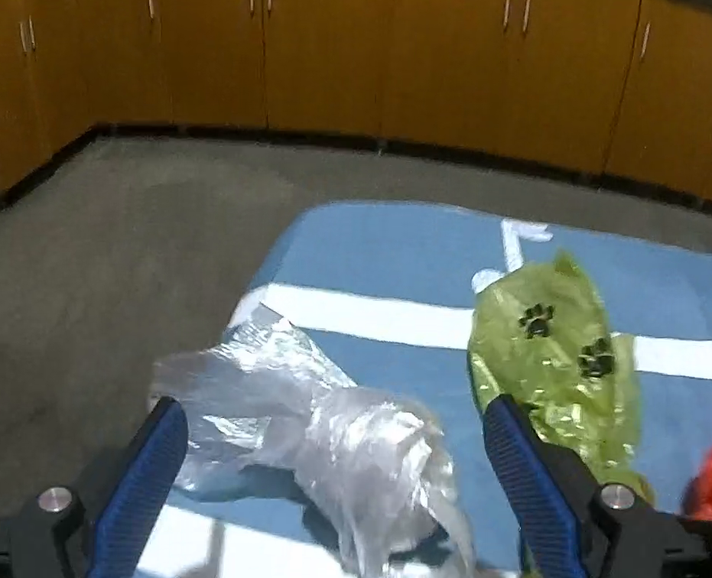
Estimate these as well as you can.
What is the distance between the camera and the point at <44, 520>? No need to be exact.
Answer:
about 6 centimeters
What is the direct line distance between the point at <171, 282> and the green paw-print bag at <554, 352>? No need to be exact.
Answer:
about 100 centimeters
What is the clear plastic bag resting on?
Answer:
The clear plastic bag is resting on a blue surface with white stripes.
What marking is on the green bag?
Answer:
The green bag has black paw prints on it.
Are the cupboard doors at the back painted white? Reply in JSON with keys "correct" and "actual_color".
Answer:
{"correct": false, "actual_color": "brown"}
